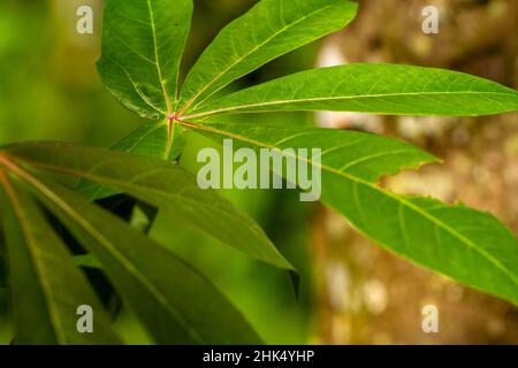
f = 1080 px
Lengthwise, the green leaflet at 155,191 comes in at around 0.120 metres.
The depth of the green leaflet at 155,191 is 0.414 metres.
